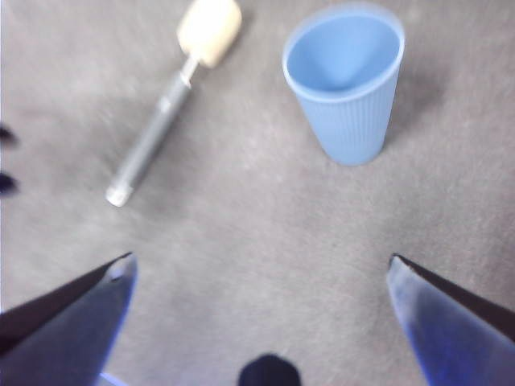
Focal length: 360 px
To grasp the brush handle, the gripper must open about 23 mm.
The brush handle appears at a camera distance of 391 mm.
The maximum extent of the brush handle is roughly 170 mm.
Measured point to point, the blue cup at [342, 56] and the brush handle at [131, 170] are 243 mm apart.
